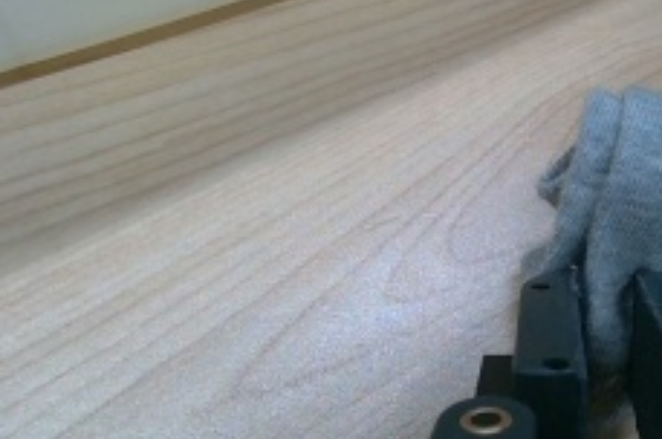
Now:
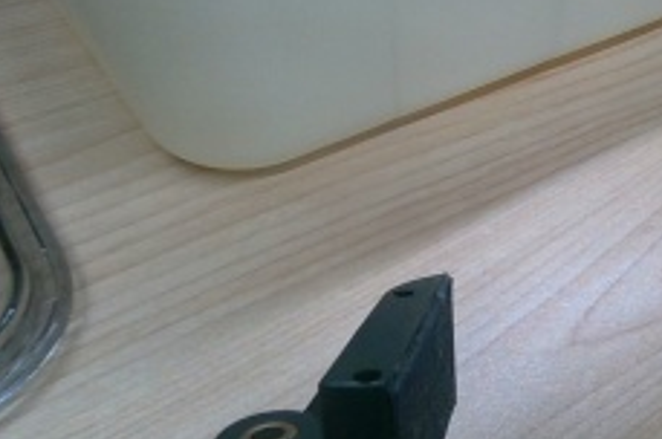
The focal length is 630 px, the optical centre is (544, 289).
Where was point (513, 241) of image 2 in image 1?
[177, 245]
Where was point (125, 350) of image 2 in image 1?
out of view
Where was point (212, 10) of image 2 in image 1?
out of view
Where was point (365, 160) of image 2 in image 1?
out of view
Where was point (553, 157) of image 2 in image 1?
[267, 121]
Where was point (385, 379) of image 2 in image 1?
on the gripper
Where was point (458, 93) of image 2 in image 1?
[132, 31]
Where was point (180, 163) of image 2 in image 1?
out of view
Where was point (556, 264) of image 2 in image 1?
[236, 277]
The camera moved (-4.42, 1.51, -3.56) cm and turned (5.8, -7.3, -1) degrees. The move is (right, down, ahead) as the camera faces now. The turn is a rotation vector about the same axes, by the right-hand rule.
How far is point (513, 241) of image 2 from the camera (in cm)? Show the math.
Same point in image 1: (177, 245)
Lens distortion: small
Without the rotation = (177, 245) rotated by (-5.8, 7.3, 1) degrees = (279, 304)
Disparity in x = 279 - 513 = -234 px
Pixels from centre = 279 - 544 = -265 px
Depth = (focal length * move right - pixels from centre * move ahead) / disparity = (630 * (-4.42) - (-265) * (-3.56)) / (-234) = (-2784.6 - 943.4) / (-234) = -3728 / (-234) = 15.9 cm
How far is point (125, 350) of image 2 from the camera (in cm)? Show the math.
Same point in image 1: out of view, so can't triangulate
Depth by eye: about 12.6 cm
